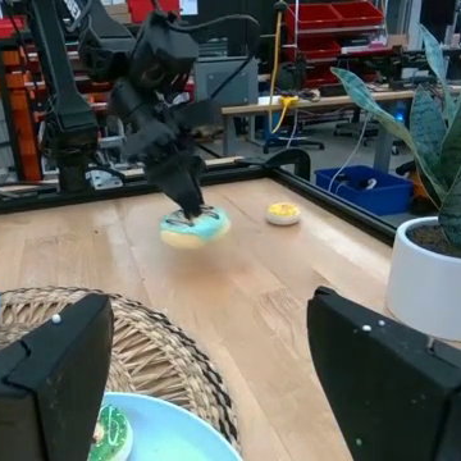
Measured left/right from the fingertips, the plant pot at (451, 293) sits 21.1 cm right.
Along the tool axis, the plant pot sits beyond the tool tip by 19.5 cm.
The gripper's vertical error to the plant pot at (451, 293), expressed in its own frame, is 10.3 cm down.
